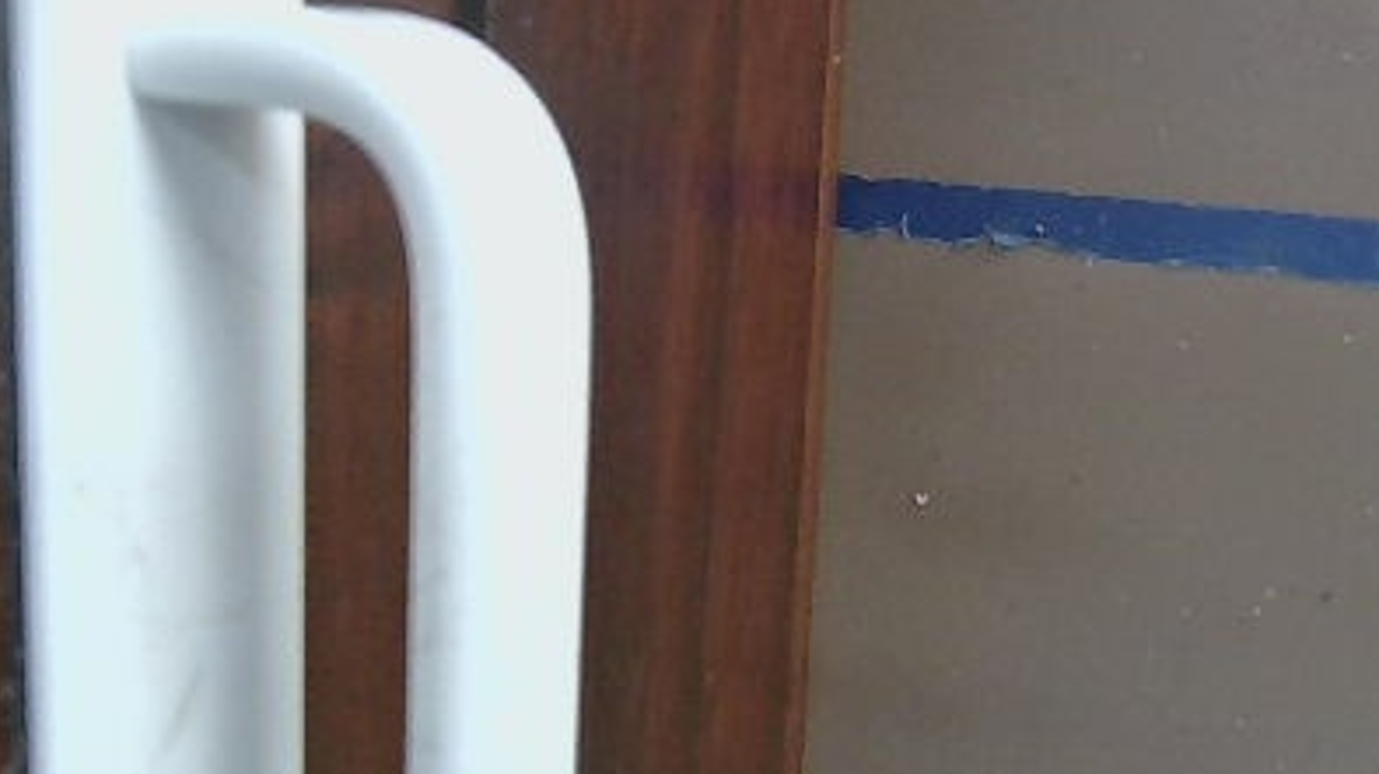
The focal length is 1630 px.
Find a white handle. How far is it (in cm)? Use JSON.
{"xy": [176, 50], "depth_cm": 11.2}
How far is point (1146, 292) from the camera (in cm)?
25.1
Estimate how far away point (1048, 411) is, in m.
0.260
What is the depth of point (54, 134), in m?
0.110
